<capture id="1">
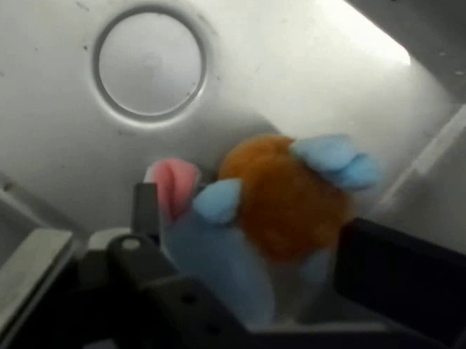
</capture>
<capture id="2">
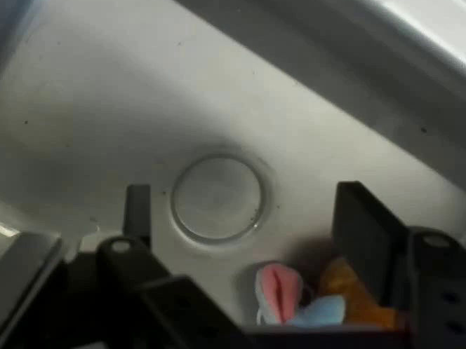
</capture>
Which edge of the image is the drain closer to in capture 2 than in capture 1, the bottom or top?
bottom
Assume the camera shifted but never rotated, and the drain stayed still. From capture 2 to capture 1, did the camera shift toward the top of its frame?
no
